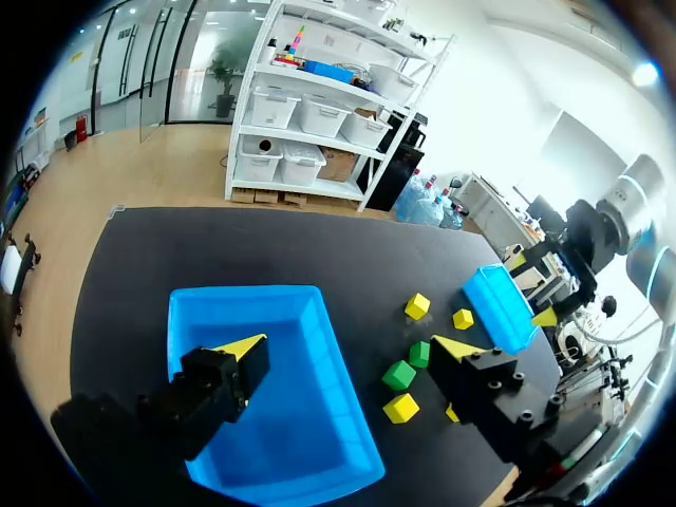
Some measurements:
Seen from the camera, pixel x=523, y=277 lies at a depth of 150 centimetres.
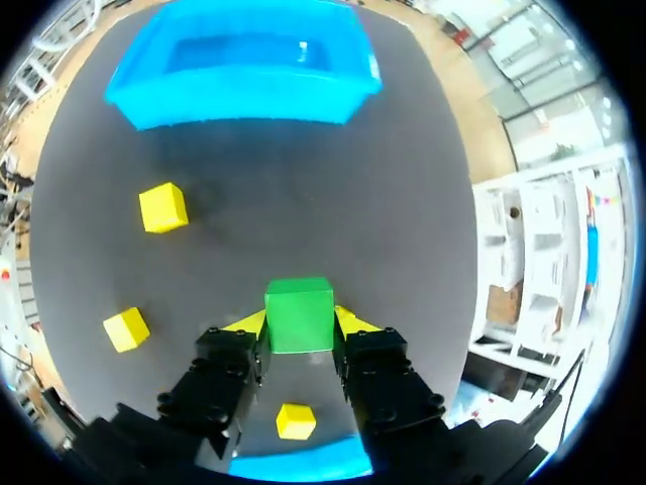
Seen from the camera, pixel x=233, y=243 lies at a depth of 17 centimetres.
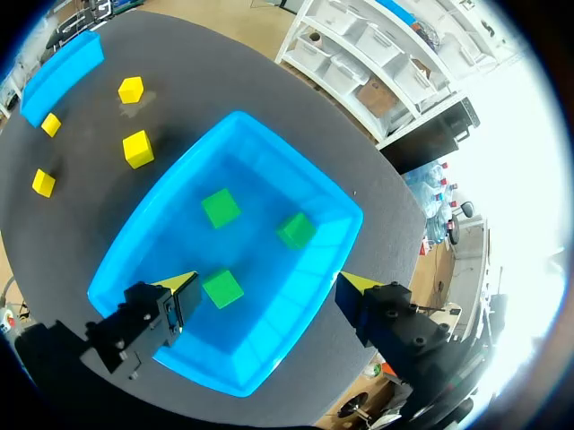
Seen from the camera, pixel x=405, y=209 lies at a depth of 31 centimetres.
